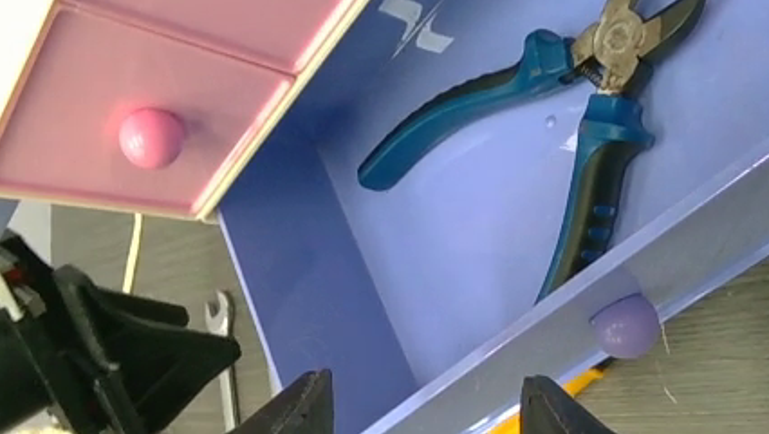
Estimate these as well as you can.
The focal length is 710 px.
Only counting the approach direction, the drawer at 101,71 is forward of the fingertip plane by 9.8 cm.
To line up with the drawer at 101,71, the gripper must shift left.
